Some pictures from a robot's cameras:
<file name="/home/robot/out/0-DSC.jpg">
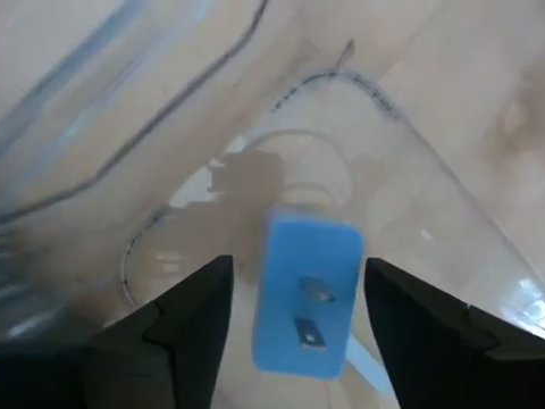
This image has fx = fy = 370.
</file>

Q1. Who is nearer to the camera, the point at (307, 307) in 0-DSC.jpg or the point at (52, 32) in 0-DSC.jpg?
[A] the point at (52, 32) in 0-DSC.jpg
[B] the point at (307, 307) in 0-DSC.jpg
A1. B

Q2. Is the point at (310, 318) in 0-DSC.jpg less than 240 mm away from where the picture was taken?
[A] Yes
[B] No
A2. A

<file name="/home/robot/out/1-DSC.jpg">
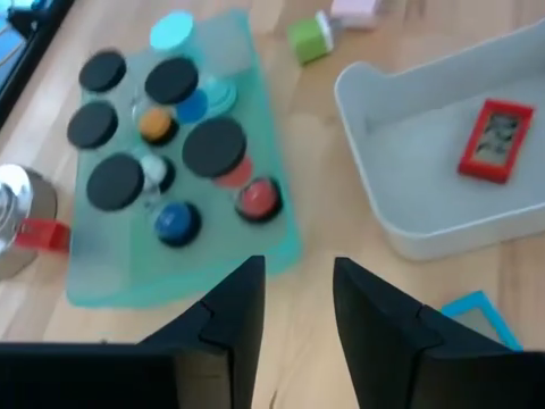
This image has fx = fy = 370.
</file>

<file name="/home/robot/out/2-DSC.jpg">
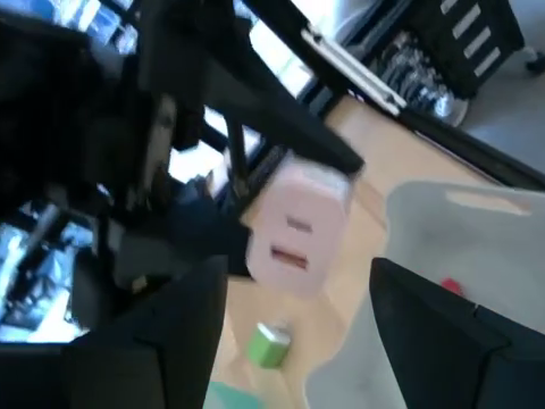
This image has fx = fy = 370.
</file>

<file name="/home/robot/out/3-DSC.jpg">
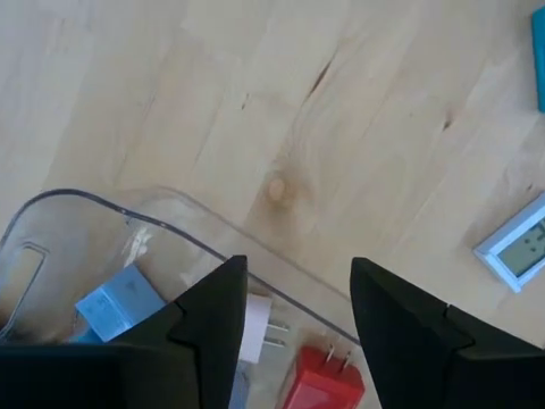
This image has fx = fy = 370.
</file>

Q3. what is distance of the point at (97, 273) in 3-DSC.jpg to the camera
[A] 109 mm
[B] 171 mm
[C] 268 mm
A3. C

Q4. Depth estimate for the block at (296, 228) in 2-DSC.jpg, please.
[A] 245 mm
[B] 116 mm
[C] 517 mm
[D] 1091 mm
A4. B

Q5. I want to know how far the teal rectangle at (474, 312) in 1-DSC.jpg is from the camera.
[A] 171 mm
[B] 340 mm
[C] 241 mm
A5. C

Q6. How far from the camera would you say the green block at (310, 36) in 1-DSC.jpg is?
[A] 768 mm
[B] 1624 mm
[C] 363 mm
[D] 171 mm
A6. C

